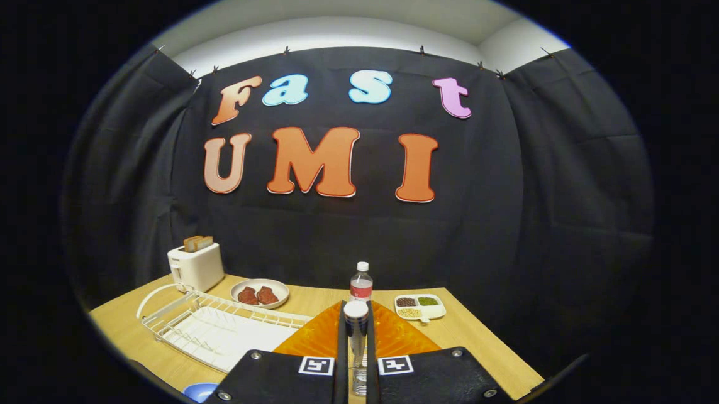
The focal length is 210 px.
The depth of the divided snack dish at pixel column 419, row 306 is 522 millimetres.
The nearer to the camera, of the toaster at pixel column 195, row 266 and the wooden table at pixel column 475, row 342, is the wooden table.
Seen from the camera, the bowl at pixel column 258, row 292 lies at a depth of 543 millimetres.
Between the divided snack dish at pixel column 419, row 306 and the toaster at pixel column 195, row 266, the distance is 693 millimetres.
